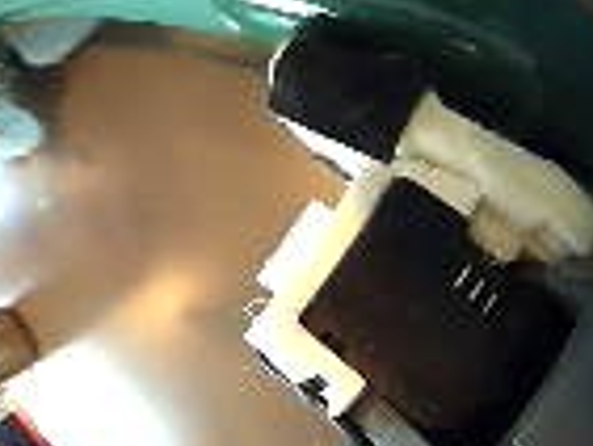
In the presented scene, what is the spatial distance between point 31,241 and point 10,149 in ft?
0.326

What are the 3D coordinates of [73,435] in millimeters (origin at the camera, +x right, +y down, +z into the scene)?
(-286, 283, 285)

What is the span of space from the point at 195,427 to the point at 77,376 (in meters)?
0.153

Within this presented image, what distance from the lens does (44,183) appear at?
0.197 m

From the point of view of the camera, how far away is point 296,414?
17.6 cm

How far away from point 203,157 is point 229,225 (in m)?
0.037

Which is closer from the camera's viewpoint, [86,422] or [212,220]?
[212,220]

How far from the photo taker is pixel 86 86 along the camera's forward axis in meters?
0.170

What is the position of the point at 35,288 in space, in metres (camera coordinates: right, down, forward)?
(-0.247, 0.051, 0.230)

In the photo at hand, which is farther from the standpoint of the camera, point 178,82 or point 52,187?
point 52,187

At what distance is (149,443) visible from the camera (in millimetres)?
230

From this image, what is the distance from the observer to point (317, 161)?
0.148m

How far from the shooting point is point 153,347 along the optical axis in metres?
0.199

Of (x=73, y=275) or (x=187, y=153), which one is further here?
(x=73, y=275)

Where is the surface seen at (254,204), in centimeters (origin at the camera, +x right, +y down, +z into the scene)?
(-2.0, -0.9, 15.9)

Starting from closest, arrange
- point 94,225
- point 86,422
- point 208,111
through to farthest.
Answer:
1. point 208,111
2. point 94,225
3. point 86,422

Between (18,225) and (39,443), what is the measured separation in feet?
3.474

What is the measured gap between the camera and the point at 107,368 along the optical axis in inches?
8.73

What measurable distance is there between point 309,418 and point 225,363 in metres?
0.063

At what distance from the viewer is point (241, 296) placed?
0.171 metres

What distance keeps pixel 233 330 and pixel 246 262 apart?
0.043 meters

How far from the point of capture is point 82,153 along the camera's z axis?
0.594 ft

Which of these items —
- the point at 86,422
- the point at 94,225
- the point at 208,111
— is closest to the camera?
the point at 208,111
